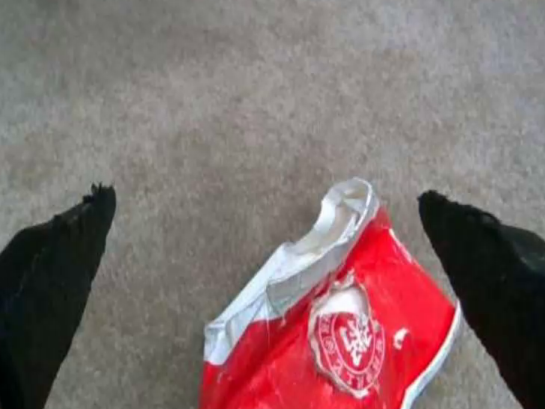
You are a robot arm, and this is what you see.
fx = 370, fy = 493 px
[request] How far are the surface at (167, 204) and the surface at (208, 94) from each other, in cm? Leave out the unit.
[reply] 8.2
[request] Report the depth value at the surface at (97, 205). Measure in cm. Leave out the unit.
[reply] 10.6
[request] Find the depth of the surface at (41, 242). Measure in cm. Leave out the unit.
[reply] 8.1
[request] Is the surface at (68, 277) farther from the camera than the surface at (208, 94)? Answer yes or no.
[reply] No.
[request] I want to know how far the surface at (108, 63) is from the camera. Measure in cm. Leave out the unit.
[reply] 26.1
